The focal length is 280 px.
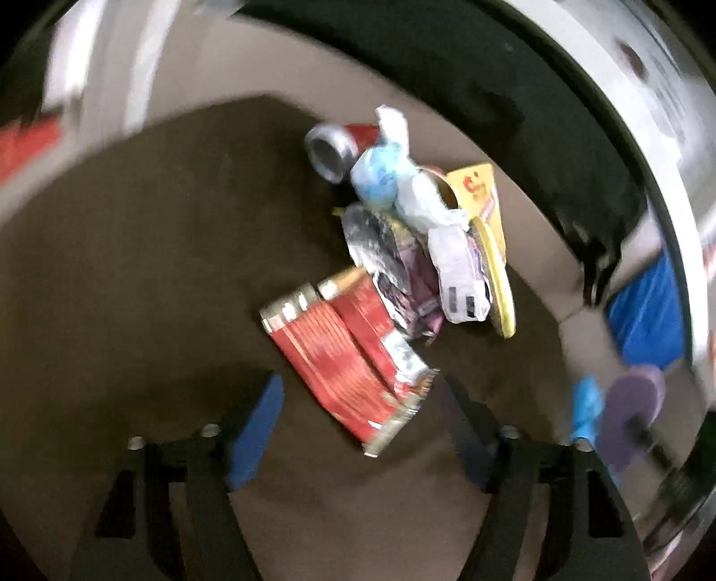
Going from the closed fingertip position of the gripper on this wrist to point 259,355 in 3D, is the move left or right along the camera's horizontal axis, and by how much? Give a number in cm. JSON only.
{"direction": "left", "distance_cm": 4.7}

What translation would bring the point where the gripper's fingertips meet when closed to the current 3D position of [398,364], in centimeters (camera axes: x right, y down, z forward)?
(2.2, 0.0, 1.9)

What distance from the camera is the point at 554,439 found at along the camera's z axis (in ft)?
0.718

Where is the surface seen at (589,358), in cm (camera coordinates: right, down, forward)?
(47.8, 11.6, 41.2)

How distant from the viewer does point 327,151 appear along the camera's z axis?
0.674ft

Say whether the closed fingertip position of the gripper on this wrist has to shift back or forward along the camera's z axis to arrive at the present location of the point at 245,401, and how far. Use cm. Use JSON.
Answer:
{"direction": "back", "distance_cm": 4.1}

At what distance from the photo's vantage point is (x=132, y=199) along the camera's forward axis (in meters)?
0.121

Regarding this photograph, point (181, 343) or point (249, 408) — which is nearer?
point (249, 408)

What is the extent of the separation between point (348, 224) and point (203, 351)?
0.123 metres

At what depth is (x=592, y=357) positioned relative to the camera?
40.6cm

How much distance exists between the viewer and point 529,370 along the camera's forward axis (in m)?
0.249

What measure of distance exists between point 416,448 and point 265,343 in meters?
0.103

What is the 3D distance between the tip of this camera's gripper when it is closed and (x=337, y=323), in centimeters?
3.1

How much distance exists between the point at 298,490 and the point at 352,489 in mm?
27

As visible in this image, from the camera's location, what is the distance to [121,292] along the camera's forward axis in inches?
3.85

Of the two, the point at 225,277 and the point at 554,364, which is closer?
the point at 225,277

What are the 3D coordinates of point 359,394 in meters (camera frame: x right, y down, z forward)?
(0.000, 0.048, 0.138)

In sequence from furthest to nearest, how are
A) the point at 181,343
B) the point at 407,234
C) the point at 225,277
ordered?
1. the point at 407,234
2. the point at 225,277
3. the point at 181,343

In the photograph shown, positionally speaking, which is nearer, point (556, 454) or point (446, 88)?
point (556, 454)

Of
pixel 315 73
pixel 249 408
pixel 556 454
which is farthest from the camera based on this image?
pixel 315 73

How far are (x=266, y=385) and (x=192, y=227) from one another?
10.6 centimetres

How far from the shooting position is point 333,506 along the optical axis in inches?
3.99

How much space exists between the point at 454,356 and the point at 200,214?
202 mm

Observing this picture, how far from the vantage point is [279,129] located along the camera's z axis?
0.244 metres

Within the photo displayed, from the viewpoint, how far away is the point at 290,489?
0.098 meters

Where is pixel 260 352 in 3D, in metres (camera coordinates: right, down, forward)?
(-0.047, 0.025, 0.125)

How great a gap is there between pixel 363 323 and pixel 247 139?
0.202 meters
